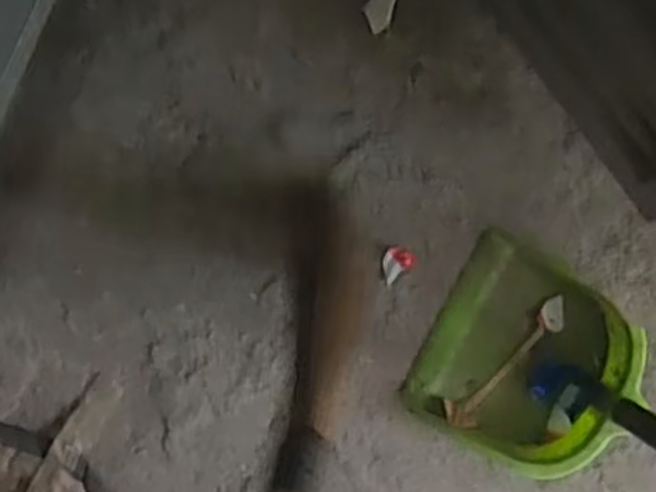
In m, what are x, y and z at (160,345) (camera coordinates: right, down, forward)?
(-0.191, 0.113, 1.015)

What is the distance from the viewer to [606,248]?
3.381 ft

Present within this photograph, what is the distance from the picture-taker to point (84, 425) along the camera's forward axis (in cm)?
101.9

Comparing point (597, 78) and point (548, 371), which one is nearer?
point (597, 78)

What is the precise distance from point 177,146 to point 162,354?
241 mm

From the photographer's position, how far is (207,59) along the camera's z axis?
1.023 metres

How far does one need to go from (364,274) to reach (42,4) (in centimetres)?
46.0

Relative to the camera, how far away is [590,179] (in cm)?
102.8

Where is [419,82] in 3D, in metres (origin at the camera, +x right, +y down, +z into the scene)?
(0.107, -0.191, 1.031)

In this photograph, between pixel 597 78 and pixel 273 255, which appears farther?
pixel 273 255

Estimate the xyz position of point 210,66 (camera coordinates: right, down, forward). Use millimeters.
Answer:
(-137, -208, 1024)

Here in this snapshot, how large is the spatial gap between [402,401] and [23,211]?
1.606 feet

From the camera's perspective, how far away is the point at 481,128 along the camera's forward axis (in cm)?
102.6

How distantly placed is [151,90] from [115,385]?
0.343 m

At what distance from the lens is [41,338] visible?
1022 millimetres

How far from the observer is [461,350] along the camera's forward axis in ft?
3.341

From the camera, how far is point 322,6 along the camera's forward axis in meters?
1.024

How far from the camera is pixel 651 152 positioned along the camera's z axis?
793mm

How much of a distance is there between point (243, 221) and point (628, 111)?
0.449m

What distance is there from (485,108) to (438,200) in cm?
11.8

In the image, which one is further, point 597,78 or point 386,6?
point 386,6
